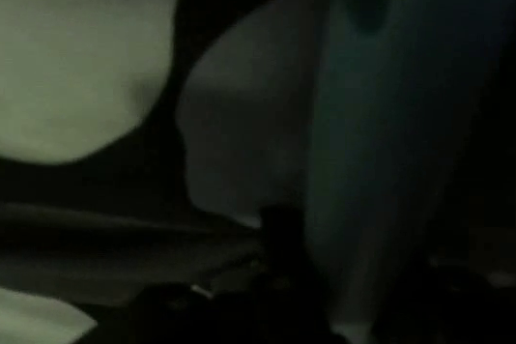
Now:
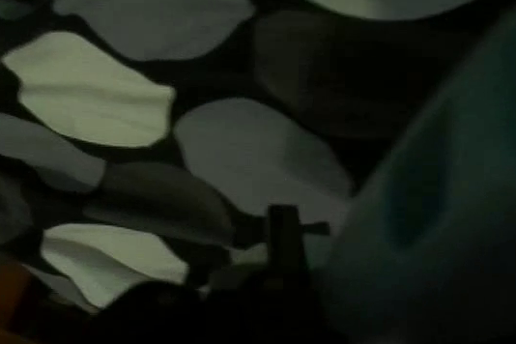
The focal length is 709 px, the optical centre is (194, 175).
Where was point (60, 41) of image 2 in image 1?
out of view
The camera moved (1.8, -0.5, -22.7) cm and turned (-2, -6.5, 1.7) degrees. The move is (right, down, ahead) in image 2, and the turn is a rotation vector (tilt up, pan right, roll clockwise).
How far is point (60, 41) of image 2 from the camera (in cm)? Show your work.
Same point in image 1: out of view, so can't triangulate
Depth by eye ~ 33.3 cm
